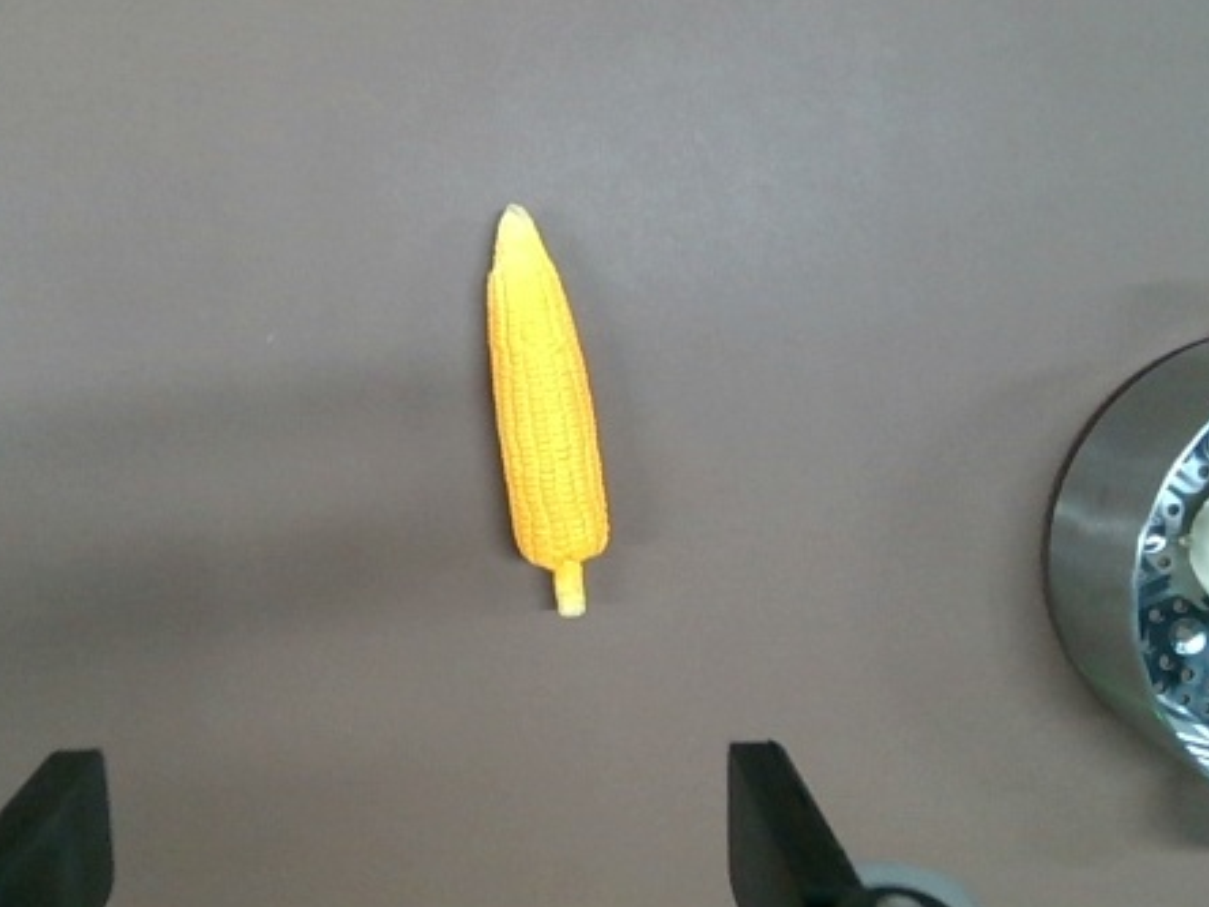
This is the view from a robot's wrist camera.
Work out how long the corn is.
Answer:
20.8 cm
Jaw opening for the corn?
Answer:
4.8 cm
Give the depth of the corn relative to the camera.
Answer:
51.1 cm
